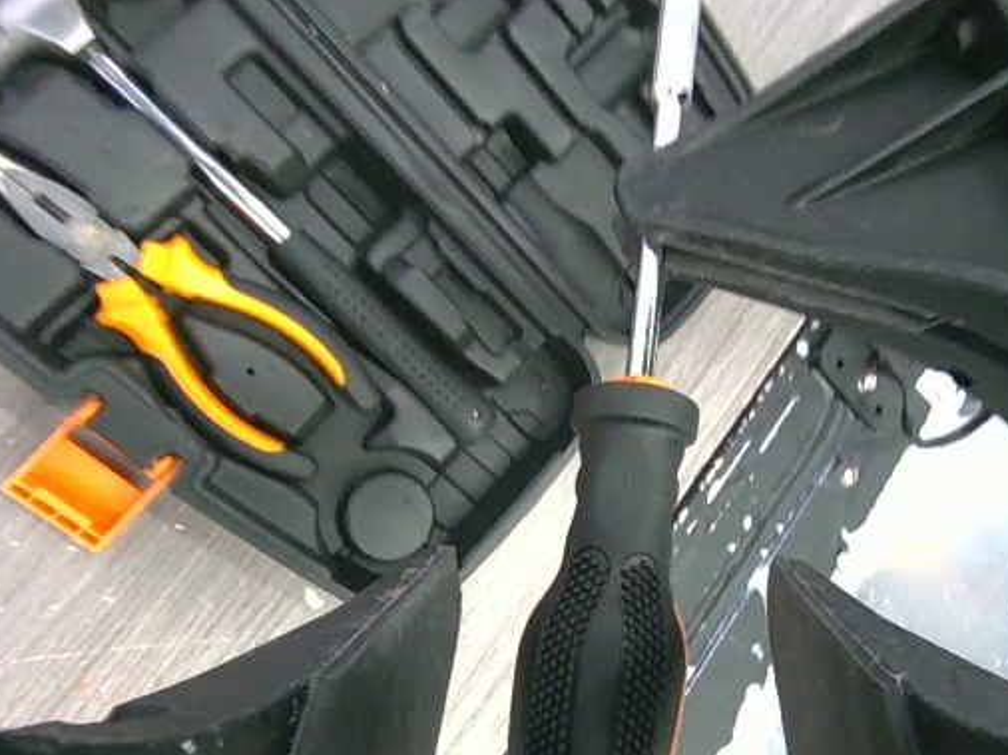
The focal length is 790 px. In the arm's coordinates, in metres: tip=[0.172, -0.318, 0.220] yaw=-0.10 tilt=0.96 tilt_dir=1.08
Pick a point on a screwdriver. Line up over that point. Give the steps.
Screwdriver: pixel (602, 662)
Going straight down, the gripper lands at: (610, 565)
Gap right in the picture ≈ -0.011 m
Gap up in the picture ≈ -0.013 m
Picture right, in the arm's axes = (cos(yaw), sin(yaw)) = (cos(-0.10), sin(-0.10)) = (0.995, -0.100)
Picture up, in the arm's axes = (-sin(yaw), cos(yaw)) = (0.100, 0.995)
Move = gap right · picture right + gap up · picture up = -0.011 · (0.995, -0.100) + (-0.013) · (0.100, 0.995) = (-0.012, -0.012) m
New position = tip + move = (0.172, -0.318) + (-0.012, -0.012) = (0.160, -0.330) m
Distance to move = √((-0.012)² + (-0.012)²) = 0.017 m
Lined up before moving (within 0.02 m)? 0.017 < 0.02, so yes
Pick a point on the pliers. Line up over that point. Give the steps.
Pliers: pixel (132, 271)
Going straight down, the gripper lands at: (610, 565)
Gap right in the picture ≈ -0.089 m
Gap up in the picture ≈ 0.082 m
Picture right, in the arm's axes = (cos(yaw), sin(yaw)) = (cos(-0.10), sin(-0.10)) = (0.995, -0.100)
Picture up, in the arm's axes = (-sin(yaw), cos(yaw)) = (0.100, 0.995)
Move = gap right · picture right + gap up · picture up = -0.089 · (0.995, -0.100) + 0.082 · (0.100, 0.995) = (-0.080, 0.090) m
New position = tip + move = (0.172, -0.318) + (-0.080, 0.090) = (0.092, -0.228) m
Distance to move = √((-0.080)² + 0.090²) = 0.120 m
Lined up before moving (within 0.02 m)? 0.120 ≥ 0.02, so no
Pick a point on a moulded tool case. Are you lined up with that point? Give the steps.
Moulded tool case: pixel (443, 134)
Going straight down, the gripper lands at: (610, 565)
Gap right in the picture ≈ 0.016 m (as if seen from straight overhead; perspective puts the point's pixel left of the landing spot)
Gap up in the picture ≈ 0.146 m
Picture right, in the arm's axes = (cos(yaw), sin(yaw)) = (cos(-0.10), sin(-0.10)) = (0.995, -0.100)
Picture up, in the arm's axes = (-sin(yaw), cos(yaw)) = (0.100, 0.995)
Move = gap right · picture right + gap up · picture up = 0.016 · (0.995, -0.100) + 0.146 · (0.100, 0.995) = (0.031, 0.144) m
New position = tip + move = (0.172, -0.318) + (0.031, 0.144) = (0.203, -0.174) m
Distance to move = √(0.031² + 0.144²) = 0.147 m
Lined up (within 0.02 m)? 0.147 ≥ 0.02, so no
